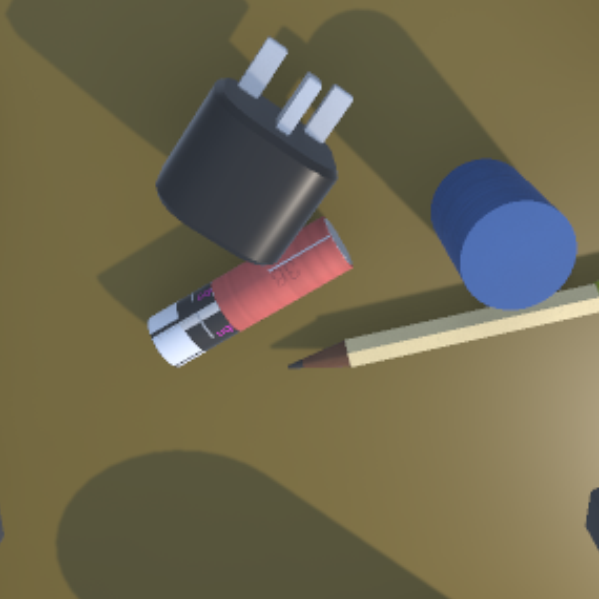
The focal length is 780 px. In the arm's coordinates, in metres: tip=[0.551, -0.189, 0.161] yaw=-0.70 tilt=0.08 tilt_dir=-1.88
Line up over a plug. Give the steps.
Plug: pixel (253, 162)
Spot straight below the gripper: (282, 254)
Offset right in the picture ≈ -0.007 m
Offset up in the picture ≈ 0.037 m
Picture right, in the arm's axes = (cos(yaw), sin(yaw)) = (cos(-0.70), sin(-0.70)) = (0.765, -0.644)
Picture up, in the arm's axes = (-sin(yaw), cos(yaw)) = (0.644, 0.765)
Move = offset right × picture right + offset up × picture up = -0.007 × (0.765, -0.644) + 0.037 × (0.644, 0.765) = (0.018, 0.033) m
New position = tip + move = (0.551, -0.189) + (0.018, 0.033) = (0.569, -0.156) m
Distance to move = √(0.018² + 0.033²) = 0.038 m
Lined up before the move (within 0.02 m)? 0.038 ≥ 0.02, so no
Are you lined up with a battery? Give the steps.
Battery: pixel (249, 295)
Spot straight below the gripper: (282, 254)
Offset right in the picture ≈ -0.010 m
Offset up in the picture ≈ -0.011 m
Picture right, in the arm's axes = (cos(yaw), sin(yaw)) = (cos(-0.70), sin(-0.70)) = (0.765, -0.644)
Picture up, in the arm's axes = (-sin(yaw), cos(yaw)) = (0.644, 0.765)
Move = offset right × picture right + offset up × picture up = -0.010 × (0.765, -0.644) + (-0.011) × (0.644, 0.765) = (-0.015, -0.002) m
New position = tip + move = (0.551, -0.189) + (-0.015, -0.002) = (0.536, -0.191) m
Distance to move = √((-0.015)² + (-0.002)²) = 0.015 m
Lined up (within 0.02 m)? 0.015 < 0.02, so yes
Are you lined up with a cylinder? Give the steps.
Cylinder: pixel (503, 234)
Spot straight below the gripper: (282, 254)
Offset right in the picture ≈ 0.058 m
Offset up in the picture ≈ 0.016 m
Picture right, in the arm's axes = (cos(yaw), sin(yaw)) = (cos(-0.70), sin(-0.70)) = (0.765, -0.644)
Picture up, in the arm's axes = (-sin(yaw), cos(yaw)) = (0.644, 0.765)
Move = offset right × picture right + offset up × picture up = 0.058 × (0.765, -0.644) + 0.016 × (0.644, 0.765) = (0.055, -0.025) m
New position = tip + move = (0.551, -0.189) + (0.055, -0.025) = (0.606, -0.214) m
Distance to move = √(0.055² + (-0.025)²) = 0.060 m
Lined up (within 0.02 m)? 0.060 ≥ 0.02, so no
